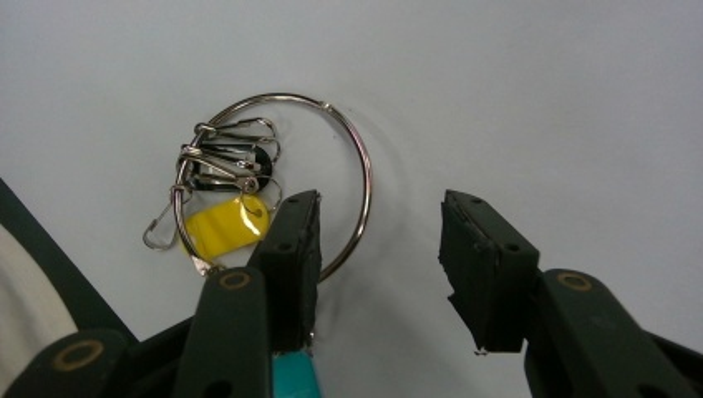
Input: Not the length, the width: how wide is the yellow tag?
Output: around 2.3 cm
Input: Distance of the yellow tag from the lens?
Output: around 16.5 cm
